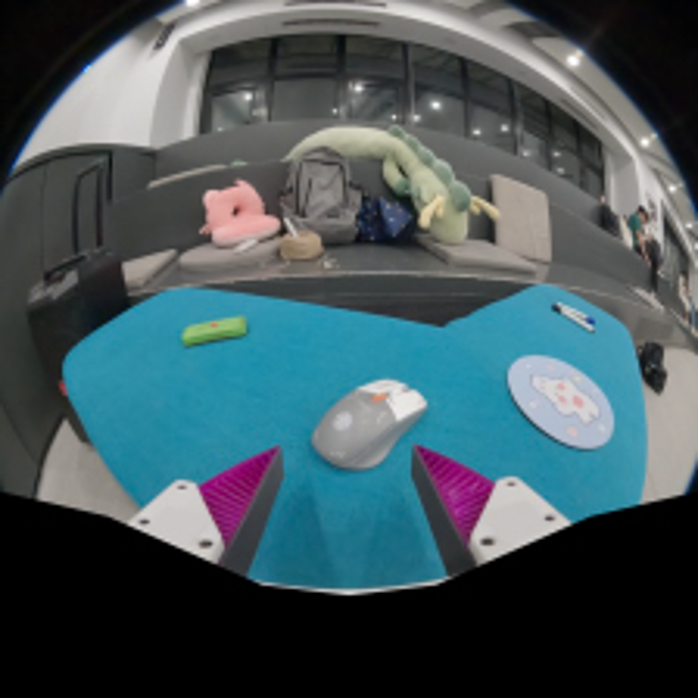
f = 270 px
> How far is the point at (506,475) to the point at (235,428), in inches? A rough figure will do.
11
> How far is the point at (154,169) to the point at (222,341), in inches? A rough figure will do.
76
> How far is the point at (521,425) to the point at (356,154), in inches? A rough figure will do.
50
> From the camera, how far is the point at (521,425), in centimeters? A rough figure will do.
26
